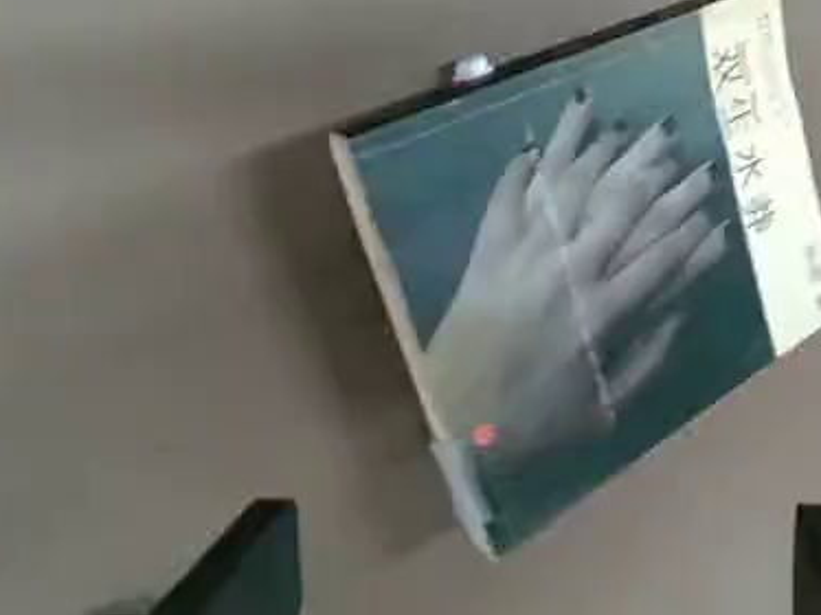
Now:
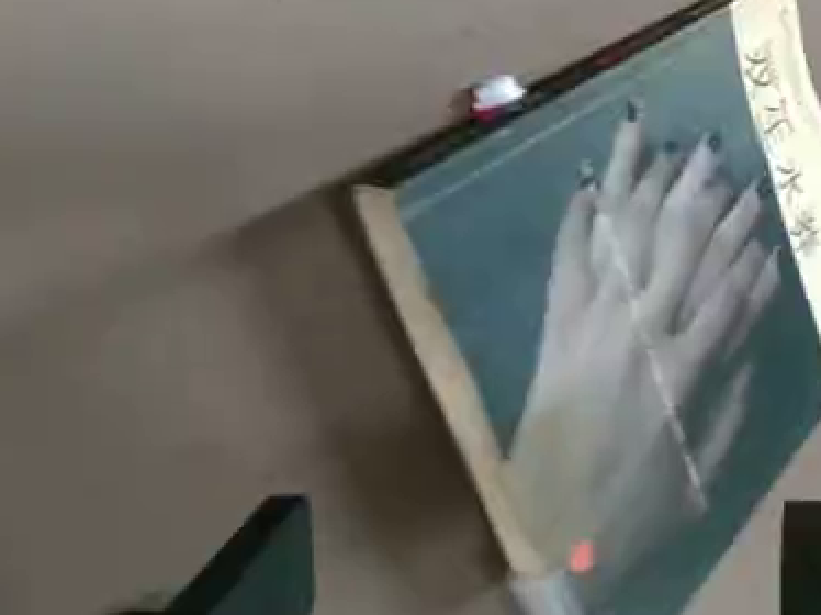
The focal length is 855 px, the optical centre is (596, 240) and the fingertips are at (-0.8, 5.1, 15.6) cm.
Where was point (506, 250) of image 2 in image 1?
[447, 193]
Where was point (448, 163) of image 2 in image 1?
[404, 122]
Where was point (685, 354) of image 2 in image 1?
[610, 297]
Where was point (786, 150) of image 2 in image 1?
[749, 139]
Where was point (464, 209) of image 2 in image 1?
[413, 158]
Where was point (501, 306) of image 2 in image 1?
[435, 236]
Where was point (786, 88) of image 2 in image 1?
[758, 84]
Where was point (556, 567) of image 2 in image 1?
[458, 438]
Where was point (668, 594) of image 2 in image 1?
[568, 480]
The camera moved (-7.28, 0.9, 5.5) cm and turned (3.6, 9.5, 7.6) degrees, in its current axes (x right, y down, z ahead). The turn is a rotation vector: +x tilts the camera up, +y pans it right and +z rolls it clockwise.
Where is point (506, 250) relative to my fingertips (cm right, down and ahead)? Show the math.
Match in image 1: (447, 193)
Lens distortion: small
Corrected for the turn = (447, 193) rotated by (-3.6, -9.5, -7.6) degrees = (294, 277)
Parallax in x = 294 - 506 = -212 px
Pixels from centre = 294 - 596 = -302 px
Depth = (focal length * move right - pixels from centre * move ahead) / parallax = (855 * (-7.28) - (-302) * 5.5) / (-212) = (-6224.4 - (-1661)) / (-212) = -4563.4 / (-212) = 21.5 cm
Right of the camera = (x - centre x) * depth / focal length = (506 - 596) * 21.5 / 855 = -2.3 cm
Down from the camera = (y - centre y) * depth / focal length = (250 - 240) * 21.5 / 855 = 0.3 cm
From the fingertips = (right, down, depth) - fingertips = (-2.3, 0.3, 21.5) - (-0.8, 5.1, 15.6) = (-1.5, -4.8, 5.9) cm
Between the fingers? no
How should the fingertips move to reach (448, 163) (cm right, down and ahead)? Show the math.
Match in image 1: (404, 122)
Lens distortion: small
Corrected for the turn = (404, 122) rotated by (-3.6, -9.5, -7.6) degrees = (239, 209)
Parallax in x = 239 - 448 = -209 px
Pixels from centre = 239 - 596 = -357 px
Depth = (focal length * move right - pixels from centre * move ahead) / parallax = (855 * (-7.28) - (-357) * 5.5) / (-209) = (-6224.4 - (-1963.5)) / (-209) = -4260.9 / (-209) = 20.4 cm
Right of the camera = (x - centre x) * depth / focal length = (448 - 596) * 20.4 / 855 = -3.5 cm
Down from the camera = (y - centre y) * depth / focal length = (163 - 240) * 20.4 / 855 = -1.8 cm
From the fingertips = (right, down, depth) - fingertips = (-3.5, -1.8, 20.4) - (-0.8, 5.1, 15.6) = (-2.7, -6.9, 4.8) cm
Between the fingers? no
